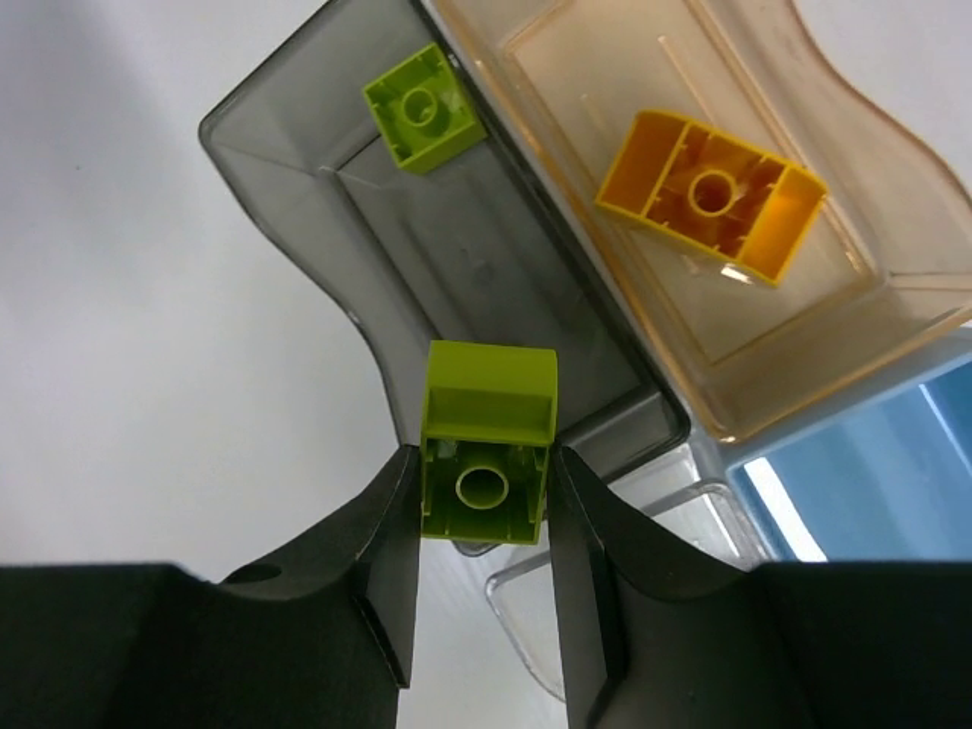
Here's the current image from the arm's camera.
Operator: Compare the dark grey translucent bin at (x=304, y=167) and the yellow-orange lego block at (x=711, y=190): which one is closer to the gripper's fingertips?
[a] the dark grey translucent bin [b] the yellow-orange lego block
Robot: [b]
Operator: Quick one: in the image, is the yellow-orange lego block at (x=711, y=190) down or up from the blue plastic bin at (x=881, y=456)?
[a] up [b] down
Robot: [a]
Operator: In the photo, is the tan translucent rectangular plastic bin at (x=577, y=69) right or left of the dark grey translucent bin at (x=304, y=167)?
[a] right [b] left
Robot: [a]
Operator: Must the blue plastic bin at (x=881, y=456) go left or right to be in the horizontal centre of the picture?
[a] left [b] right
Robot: [a]
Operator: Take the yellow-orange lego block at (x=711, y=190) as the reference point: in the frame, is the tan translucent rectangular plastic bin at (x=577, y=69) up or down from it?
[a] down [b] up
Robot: [b]
